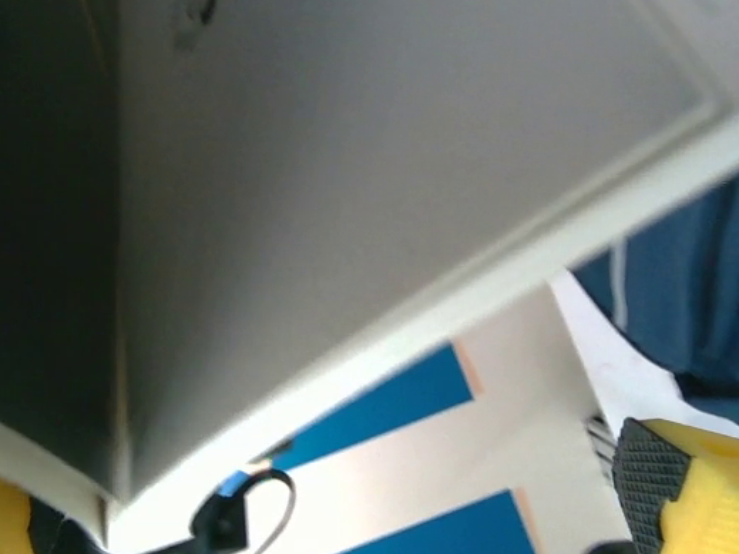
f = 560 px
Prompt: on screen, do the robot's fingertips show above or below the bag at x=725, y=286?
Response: Below.

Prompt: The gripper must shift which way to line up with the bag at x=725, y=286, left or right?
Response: Right.

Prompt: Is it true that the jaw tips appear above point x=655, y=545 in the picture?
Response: Yes.

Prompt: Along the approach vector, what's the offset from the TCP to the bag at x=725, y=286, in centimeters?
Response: 16 centimeters.

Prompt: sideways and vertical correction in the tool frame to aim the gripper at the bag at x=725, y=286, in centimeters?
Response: Right by 18 centimeters; down by 6 centimeters.

